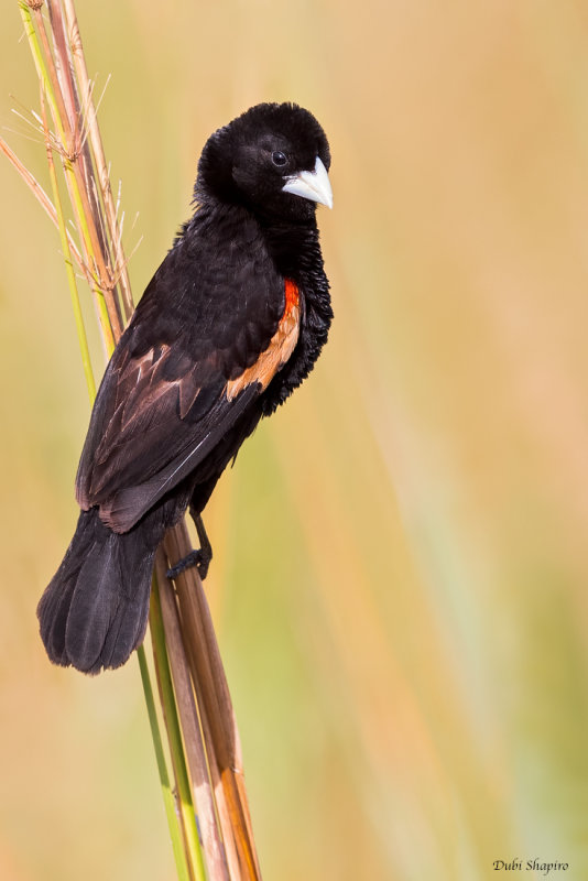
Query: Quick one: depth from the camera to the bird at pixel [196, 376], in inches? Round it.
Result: 14 in.
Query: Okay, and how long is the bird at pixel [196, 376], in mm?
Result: 165 mm.
